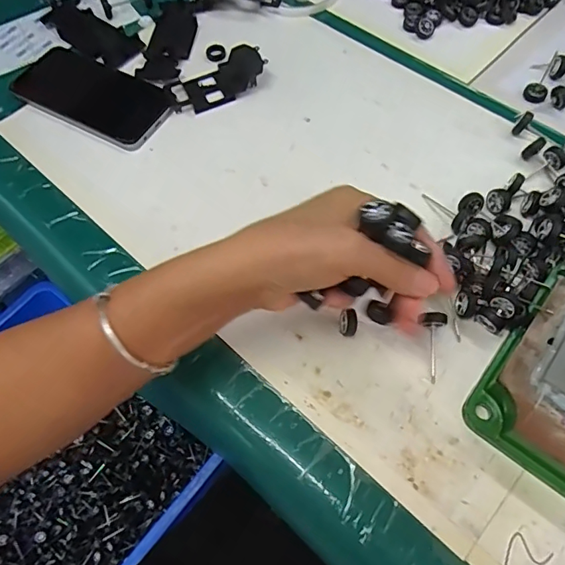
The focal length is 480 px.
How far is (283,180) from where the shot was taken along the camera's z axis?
0.413 m

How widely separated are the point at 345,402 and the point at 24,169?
13.68 inches

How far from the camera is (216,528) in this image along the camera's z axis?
1.687 feet

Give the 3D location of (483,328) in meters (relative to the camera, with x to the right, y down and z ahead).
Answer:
(0.142, 0.033, 0.340)

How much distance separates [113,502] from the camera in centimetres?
81.9

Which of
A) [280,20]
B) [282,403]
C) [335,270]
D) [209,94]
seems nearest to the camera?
[335,270]

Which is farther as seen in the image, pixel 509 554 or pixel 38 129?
pixel 38 129

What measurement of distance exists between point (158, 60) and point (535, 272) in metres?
0.400

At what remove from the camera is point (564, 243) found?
0.357 meters

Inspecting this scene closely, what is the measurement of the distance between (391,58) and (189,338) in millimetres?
365

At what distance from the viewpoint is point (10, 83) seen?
1.588 ft

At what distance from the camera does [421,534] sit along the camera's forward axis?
0.285 metres

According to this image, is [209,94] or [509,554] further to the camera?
[209,94]

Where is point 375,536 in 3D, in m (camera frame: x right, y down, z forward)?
(0.055, 0.151, 0.287)

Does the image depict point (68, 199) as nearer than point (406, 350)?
No

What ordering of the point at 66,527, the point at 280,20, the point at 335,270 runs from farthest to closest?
1. the point at 66,527
2. the point at 280,20
3. the point at 335,270

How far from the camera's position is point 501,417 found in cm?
29.9

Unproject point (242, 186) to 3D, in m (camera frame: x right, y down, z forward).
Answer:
(-0.034, -0.082, 0.411)

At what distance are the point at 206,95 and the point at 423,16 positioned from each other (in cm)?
24.0

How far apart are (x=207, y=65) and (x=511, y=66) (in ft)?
0.978

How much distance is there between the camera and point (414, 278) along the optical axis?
0.274 m

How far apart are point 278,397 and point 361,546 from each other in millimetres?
102

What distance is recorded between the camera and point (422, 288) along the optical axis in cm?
27.6
